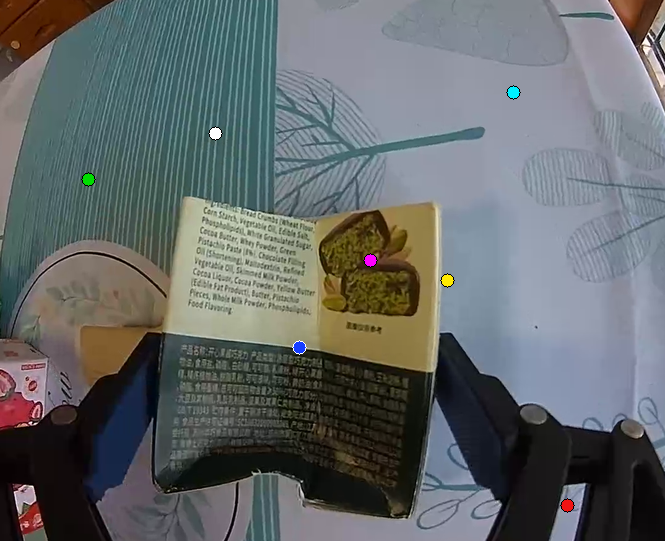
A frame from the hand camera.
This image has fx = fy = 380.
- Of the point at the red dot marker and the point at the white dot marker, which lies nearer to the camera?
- The point at the red dot marker, it seems.
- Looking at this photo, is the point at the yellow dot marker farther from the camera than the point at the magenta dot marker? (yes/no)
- yes
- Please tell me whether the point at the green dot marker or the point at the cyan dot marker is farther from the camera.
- The point at the green dot marker is farther.
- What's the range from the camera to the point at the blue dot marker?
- 111 millimeters or so.
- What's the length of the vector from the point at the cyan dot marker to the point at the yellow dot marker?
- That's roughly 78 millimeters.
